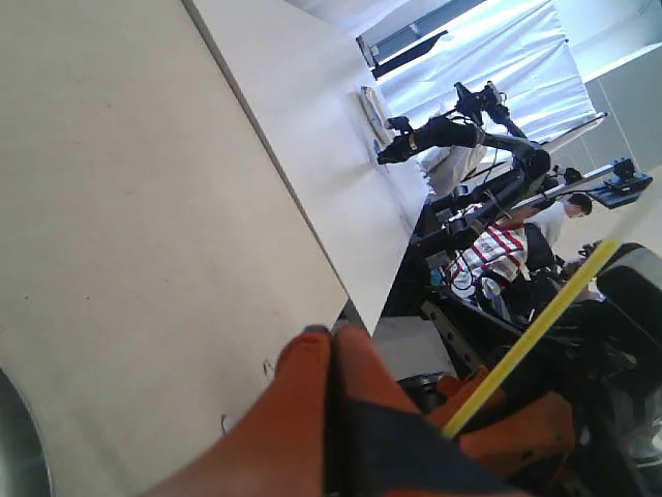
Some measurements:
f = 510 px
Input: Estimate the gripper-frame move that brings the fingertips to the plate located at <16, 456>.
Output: 197 millimetres to the left, then 175 millimetres down, then 149 millimetres forward
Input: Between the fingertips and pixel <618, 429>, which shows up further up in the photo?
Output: the fingertips
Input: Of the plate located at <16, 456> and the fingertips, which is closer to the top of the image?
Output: the fingertips
